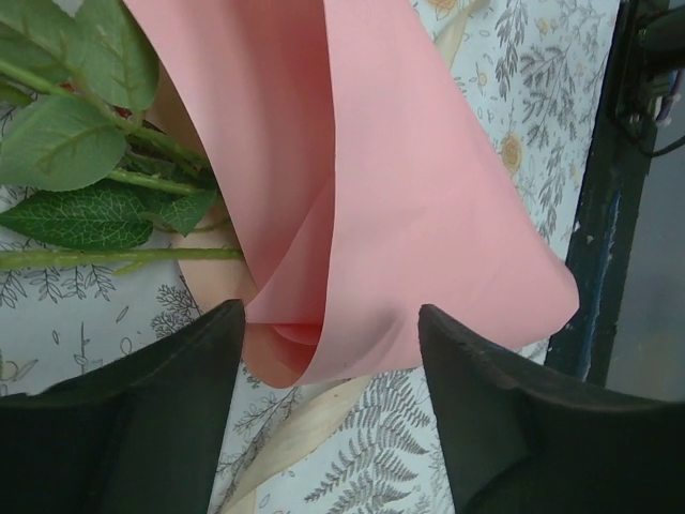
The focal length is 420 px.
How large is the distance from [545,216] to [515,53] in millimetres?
140

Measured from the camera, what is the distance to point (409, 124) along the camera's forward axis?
0.15m

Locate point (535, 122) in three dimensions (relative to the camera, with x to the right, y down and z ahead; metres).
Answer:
(0.173, -0.119, 0.358)

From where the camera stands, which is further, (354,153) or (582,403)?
(354,153)

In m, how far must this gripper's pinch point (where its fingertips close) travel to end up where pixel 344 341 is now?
0.01

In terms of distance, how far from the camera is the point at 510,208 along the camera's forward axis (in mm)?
203

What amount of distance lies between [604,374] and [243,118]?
47.6cm

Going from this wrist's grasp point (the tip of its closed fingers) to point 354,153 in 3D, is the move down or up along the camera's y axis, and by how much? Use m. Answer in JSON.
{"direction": "up", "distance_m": 0.051}

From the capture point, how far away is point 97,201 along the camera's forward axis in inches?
6.55

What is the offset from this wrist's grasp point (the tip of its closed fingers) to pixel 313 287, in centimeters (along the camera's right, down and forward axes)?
(-0.7, -0.7, 2.3)

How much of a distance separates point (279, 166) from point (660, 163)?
55.7cm

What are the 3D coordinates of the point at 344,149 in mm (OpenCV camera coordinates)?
(3, -34, 128)

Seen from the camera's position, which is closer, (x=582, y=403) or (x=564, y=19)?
(x=582, y=403)

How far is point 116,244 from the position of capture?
0.16 m

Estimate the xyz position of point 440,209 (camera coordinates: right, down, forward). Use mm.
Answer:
(41, -20, 162)

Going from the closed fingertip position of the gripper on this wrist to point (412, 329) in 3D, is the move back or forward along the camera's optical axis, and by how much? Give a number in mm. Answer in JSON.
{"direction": "forward", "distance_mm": 22}

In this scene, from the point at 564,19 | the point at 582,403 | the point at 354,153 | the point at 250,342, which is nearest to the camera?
the point at 582,403

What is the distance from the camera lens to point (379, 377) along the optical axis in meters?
0.27

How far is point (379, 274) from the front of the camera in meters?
0.15

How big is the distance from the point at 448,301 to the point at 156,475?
13.6 cm

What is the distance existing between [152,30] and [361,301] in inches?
4.55

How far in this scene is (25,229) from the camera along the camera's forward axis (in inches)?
6.15

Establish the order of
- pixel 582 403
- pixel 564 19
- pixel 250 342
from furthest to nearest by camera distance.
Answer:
1. pixel 564 19
2. pixel 250 342
3. pixel 582 403

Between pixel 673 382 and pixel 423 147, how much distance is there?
0.65 meters

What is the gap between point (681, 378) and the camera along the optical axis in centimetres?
59.3

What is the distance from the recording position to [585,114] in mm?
403
